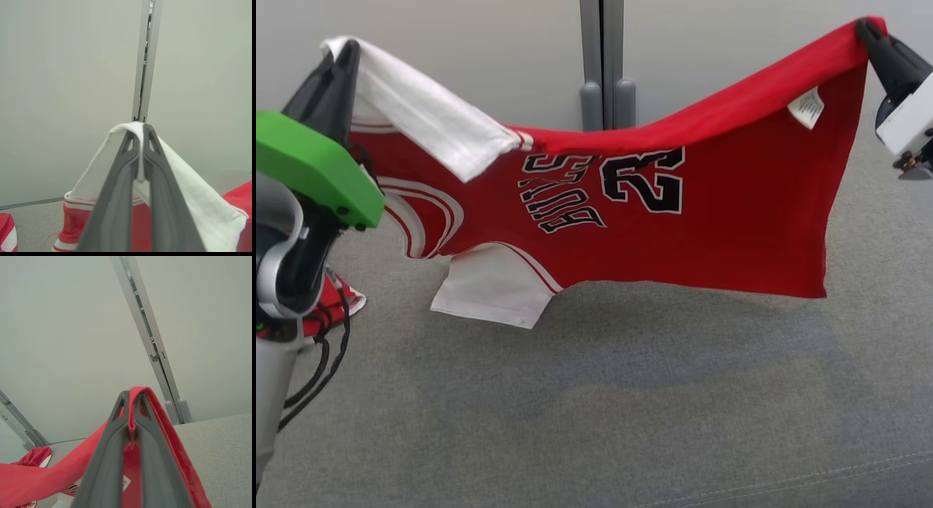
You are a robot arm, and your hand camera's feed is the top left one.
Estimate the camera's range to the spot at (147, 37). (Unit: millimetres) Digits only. 702
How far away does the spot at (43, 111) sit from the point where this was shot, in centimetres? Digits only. 69.5
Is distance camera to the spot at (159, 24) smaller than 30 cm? no
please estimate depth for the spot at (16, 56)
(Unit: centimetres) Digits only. 59.7
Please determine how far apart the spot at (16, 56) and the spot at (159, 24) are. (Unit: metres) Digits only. 0.559
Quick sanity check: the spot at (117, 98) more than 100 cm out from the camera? no
